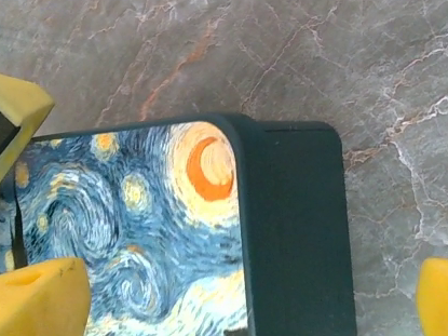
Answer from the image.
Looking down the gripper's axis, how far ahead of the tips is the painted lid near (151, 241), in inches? 1.8 in.
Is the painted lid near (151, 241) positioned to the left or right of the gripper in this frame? Left.
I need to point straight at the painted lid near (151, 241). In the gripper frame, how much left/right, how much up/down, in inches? 1.4 in left, then 1.2 in down.
